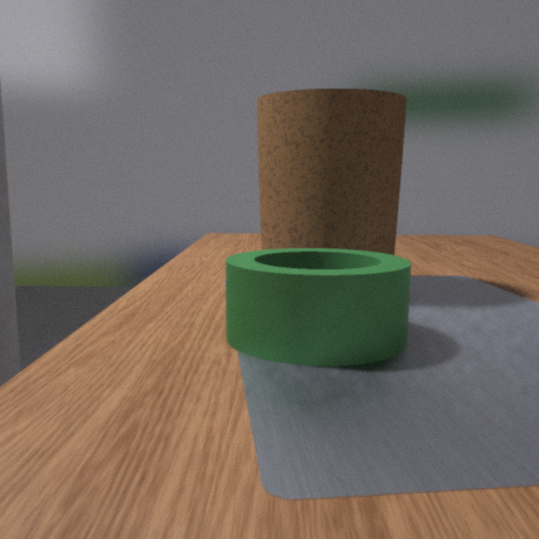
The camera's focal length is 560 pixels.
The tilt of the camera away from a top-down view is 81°.
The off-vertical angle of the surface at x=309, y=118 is 1°.
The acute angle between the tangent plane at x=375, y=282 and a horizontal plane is 90°.
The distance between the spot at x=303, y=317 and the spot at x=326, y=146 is 171 millimetres.
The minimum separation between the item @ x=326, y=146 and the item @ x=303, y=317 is 36 millimetres.
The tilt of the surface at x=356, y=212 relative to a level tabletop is 88°.
